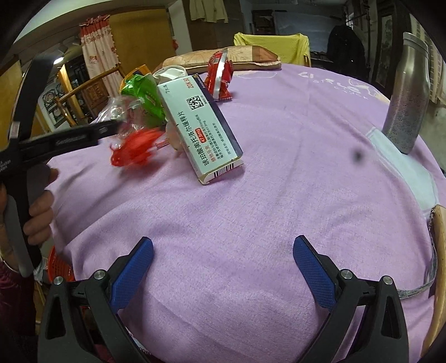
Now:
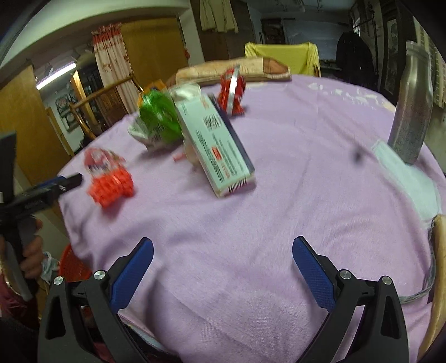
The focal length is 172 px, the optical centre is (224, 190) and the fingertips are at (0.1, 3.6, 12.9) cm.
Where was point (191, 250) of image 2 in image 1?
[173, 244]
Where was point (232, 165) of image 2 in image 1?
[218, 148]
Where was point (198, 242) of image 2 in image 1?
[181, 235]
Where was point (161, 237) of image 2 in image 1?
[139, 230]
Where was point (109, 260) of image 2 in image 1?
[88, 257]
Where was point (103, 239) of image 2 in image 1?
[80, 233]
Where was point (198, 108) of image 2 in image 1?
[181, 88]
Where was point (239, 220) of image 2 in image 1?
[226, 209]
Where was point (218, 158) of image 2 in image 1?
[202, 141]
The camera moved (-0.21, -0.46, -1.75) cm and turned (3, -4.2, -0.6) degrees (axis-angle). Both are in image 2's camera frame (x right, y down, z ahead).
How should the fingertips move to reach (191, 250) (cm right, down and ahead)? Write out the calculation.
Match in image 1: (173, 244)
Lens distortion: small
Without the rotation = (173, 244) rotated by (-3, 4.2, 0.6) degrees = (185, 252)
Disparity in x = 185 − 191 = -6 px, too small to triangulate
Depth ≈ 13.6 cm
Right of the camera ≈ -2.7 cm
Down from the camera ≈ 5.0 cm
From the fingertips = (right, down, depth) − fingertips = (-2.7, 5.0, 13.6) − (0.1, 3.6, 12.9) = (-2.8, 1.4, 0.7) cm
Between the fingers? maybe
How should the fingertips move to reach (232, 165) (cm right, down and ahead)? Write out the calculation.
Match in image 1: (218, 148)
Lens distortion: small
Without the rotation = (218, 148) rotated by (-3, 4.2, 0.6) degrees = (231, 157)
Disparity in y = 157 − 165 = -8 px, too small to triangulate
Depth ≈ 17.7 cm
Right of the camera = (x − centre x) × depth / focal length = (232 − 224) × 17.7 / 172 = 0.8 cm
Down from the camera = (y − centre y) × depth / focal length = (165 − 190) × 17.7 / 172 = -2.6 cm
From the fingertips = (right, down, depth) − fingertips = (0.8, -2.6, 17.7) − (0.1, 3.6, 12.9) = (0.7, -6.2, 4.8) cm
Between the fingers? no
